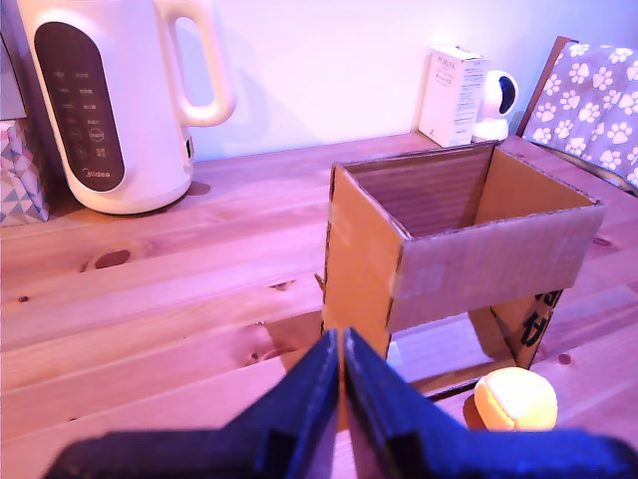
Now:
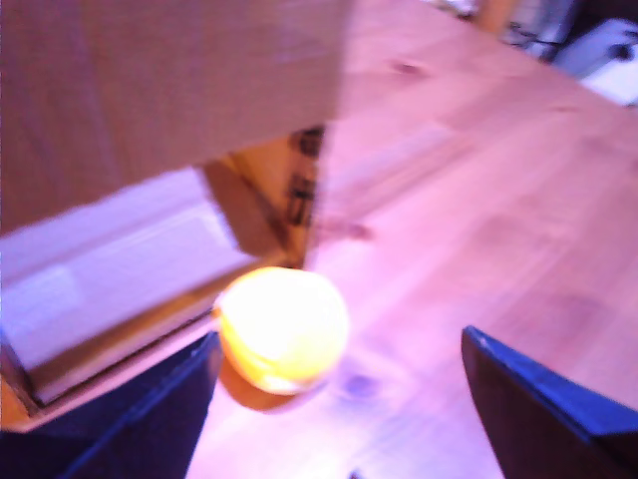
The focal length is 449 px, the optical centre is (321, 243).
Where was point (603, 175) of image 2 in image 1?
out of view
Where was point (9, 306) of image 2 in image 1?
hidden
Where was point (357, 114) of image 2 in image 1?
hidden
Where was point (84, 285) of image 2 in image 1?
[395, 355]
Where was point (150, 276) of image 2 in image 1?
[430, 358]
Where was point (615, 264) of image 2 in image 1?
out of view
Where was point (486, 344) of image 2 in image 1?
on the gripper
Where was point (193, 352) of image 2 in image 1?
on the gripper
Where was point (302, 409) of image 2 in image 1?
hidden
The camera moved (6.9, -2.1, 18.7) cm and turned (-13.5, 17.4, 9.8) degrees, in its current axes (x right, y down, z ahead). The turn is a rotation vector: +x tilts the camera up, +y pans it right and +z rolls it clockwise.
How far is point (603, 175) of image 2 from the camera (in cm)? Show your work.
In image 1: out of view, so can't triangulate
Depth ~ 34.8 cm
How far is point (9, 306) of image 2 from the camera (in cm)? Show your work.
In image 1: hidden, so can't triangulate
Depth ~ 21.7 cm
